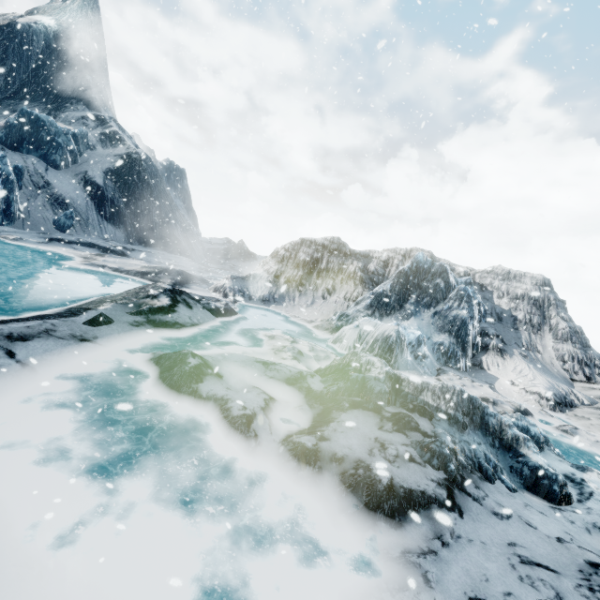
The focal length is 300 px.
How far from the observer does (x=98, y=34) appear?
1833 inches

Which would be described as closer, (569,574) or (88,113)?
(569,574)

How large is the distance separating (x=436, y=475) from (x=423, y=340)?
343 inches

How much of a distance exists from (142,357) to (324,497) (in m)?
4.87

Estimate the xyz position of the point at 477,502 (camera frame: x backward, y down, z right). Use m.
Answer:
(-4.38, 2.95, 2.59)

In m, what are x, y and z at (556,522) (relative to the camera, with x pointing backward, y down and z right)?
(-4.49, 3.33, 3.84)

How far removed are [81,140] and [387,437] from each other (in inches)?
1644

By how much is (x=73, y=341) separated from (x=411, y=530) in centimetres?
702

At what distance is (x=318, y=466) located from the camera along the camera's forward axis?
4.40 m

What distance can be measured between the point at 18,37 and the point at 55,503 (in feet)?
194

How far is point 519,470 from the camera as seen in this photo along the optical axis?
5418 mm

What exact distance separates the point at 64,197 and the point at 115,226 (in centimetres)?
439

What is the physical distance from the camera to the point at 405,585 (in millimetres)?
3078

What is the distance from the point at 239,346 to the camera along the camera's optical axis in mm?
9305

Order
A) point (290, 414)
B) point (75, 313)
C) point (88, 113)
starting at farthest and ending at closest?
point (88, 113) > point (75, 313) > point (290, 414)

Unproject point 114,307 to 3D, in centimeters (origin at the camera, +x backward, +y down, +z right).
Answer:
(-875, 23, -540)

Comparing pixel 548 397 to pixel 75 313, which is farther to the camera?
pixel 548 397

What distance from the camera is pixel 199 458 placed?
4.44 meters

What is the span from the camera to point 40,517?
3.03m

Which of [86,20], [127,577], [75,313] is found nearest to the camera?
[127,577]

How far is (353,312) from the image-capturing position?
15484mm

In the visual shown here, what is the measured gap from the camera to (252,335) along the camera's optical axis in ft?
36.1
